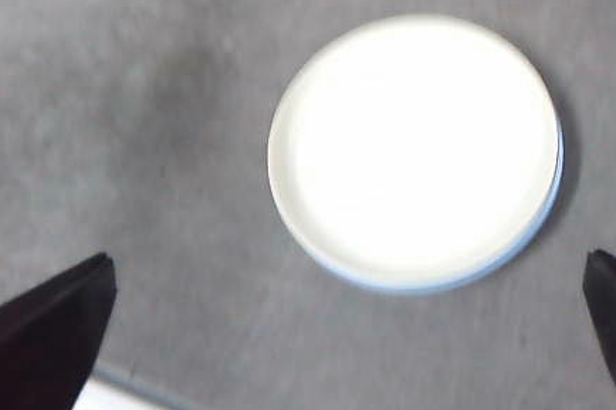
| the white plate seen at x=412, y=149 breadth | 21.2 centimetres |
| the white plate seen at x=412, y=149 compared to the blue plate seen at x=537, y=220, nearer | the blue plate |
